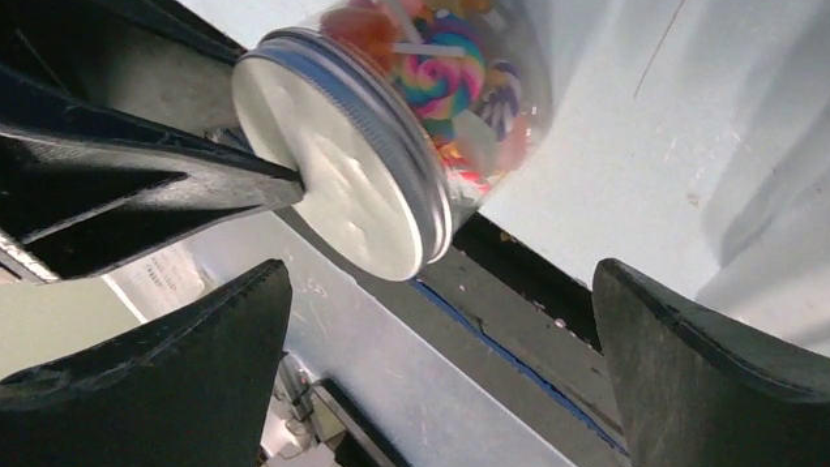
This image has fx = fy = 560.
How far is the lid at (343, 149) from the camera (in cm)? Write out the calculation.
True size ≈ 7.5 cm
Edge pixels: (260, 45), (431, 259)
Size in the image = √((431 - 260)² + (259 - 45)²) = 274 px
Depth = focal length × true size / size in the image = 560 × 7.5 / 274 = 15.3 cm
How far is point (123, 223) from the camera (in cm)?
18.2
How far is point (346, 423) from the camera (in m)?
0.695
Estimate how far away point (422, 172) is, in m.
0.144
